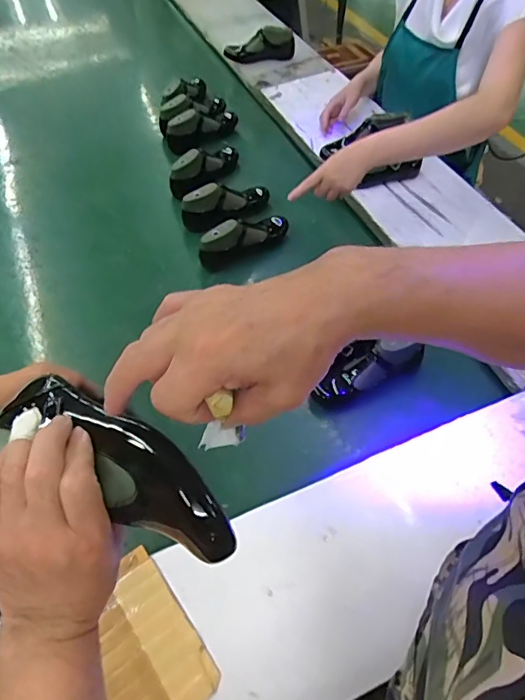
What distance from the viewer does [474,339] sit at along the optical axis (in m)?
0.327

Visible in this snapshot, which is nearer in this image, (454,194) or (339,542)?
(339,542)

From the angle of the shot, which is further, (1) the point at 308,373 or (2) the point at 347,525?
(2) the point at 347,525

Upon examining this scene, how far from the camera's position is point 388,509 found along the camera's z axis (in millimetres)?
691

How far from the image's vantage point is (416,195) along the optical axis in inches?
42.32

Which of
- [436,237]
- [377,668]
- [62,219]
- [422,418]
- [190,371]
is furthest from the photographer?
[62,219]

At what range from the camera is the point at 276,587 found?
63.5 centimetres

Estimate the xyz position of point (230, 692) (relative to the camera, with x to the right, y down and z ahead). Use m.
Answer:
(-0.037, 0.396, 0.572)

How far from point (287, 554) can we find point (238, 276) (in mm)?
614

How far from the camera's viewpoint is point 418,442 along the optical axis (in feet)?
2.427

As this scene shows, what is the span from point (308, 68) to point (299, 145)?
0.358m

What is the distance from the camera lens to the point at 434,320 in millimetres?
307

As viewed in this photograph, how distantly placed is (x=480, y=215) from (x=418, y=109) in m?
0.340

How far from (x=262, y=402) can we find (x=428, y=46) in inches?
42.66

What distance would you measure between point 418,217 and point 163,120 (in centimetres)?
75.1

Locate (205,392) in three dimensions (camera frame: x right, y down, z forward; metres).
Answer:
(-0.033, 0.024, 0.284)

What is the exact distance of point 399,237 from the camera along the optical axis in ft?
3.343

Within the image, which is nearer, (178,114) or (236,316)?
(236,316)

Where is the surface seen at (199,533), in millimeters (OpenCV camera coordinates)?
(-41, 118, 316)

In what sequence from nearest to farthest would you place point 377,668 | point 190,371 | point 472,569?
1. point 190,371
2. point 472,569
3. point 377,668

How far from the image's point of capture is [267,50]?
1.507 metres

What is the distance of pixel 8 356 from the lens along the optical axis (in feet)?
3.143

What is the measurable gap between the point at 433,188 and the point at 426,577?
0.799m
